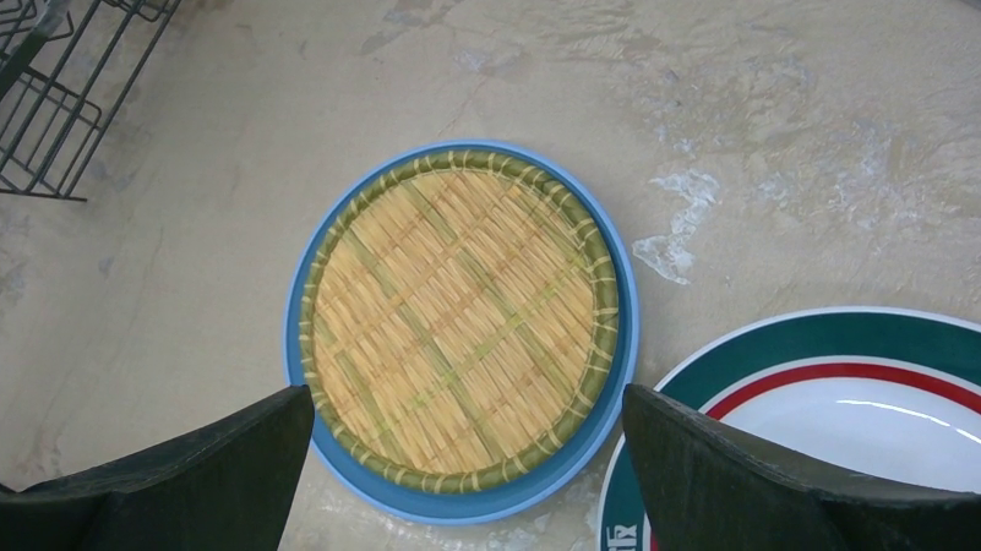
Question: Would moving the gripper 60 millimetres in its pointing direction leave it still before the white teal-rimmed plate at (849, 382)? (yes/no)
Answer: No

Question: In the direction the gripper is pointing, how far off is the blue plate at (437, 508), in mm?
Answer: About 26 millimetres.

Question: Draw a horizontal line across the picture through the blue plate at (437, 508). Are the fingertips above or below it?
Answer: In the picture, the fingertips are above the blue plate at (437, 508).

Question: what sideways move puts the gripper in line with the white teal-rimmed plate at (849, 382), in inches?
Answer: 6.1 inches to the right or so.

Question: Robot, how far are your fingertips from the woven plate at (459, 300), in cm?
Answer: Roughly 14.4 centimetres.

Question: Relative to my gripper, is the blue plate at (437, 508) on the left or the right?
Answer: Left, that's it.

